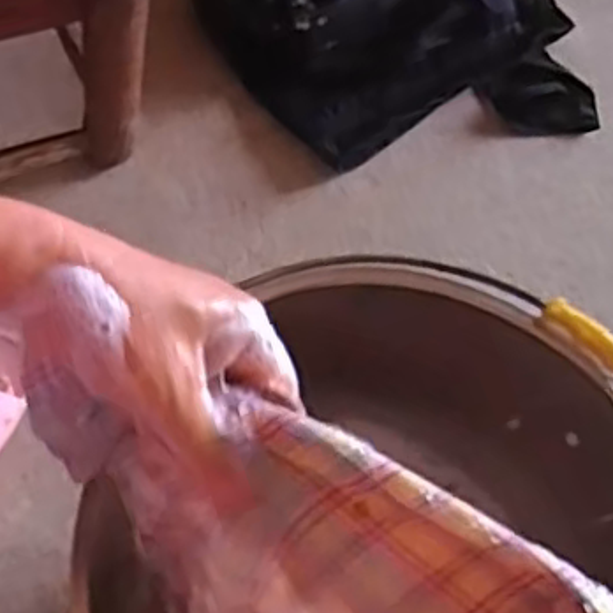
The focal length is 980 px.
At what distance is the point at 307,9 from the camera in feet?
2.950

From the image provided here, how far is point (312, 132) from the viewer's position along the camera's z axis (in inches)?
36.43

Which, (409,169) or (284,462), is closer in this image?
(284,462)

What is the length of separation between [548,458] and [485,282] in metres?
0.128

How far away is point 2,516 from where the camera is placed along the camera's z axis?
29.10 inches

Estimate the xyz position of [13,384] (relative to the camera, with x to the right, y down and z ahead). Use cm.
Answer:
(-22.9, 6.1, 75.6)

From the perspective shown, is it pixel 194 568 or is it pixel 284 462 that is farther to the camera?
pixel 194 568

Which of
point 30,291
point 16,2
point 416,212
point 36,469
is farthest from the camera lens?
point 416,212

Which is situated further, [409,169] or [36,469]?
[409,169]

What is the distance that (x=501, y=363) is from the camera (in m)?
0.672

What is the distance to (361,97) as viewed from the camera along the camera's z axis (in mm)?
940

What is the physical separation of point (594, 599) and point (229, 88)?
69.5cm

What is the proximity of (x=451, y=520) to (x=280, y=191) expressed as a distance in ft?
1.962

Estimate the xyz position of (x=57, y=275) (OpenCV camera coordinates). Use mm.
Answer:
(-87, -11, 335)

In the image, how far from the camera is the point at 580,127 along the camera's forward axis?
0.994 m

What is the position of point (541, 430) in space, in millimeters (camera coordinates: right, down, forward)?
(143, 75, 624)

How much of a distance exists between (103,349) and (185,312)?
0.115ft

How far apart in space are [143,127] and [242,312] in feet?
1.916

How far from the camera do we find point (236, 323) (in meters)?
0.369

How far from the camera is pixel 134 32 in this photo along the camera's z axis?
73.4cm

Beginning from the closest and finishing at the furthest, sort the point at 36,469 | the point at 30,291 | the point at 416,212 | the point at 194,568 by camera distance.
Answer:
the point at 30,291, the point at 194,568, the point at 36,469, the point at 416,212

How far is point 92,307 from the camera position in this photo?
33.6 centimetres

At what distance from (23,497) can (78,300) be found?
18.07 inches
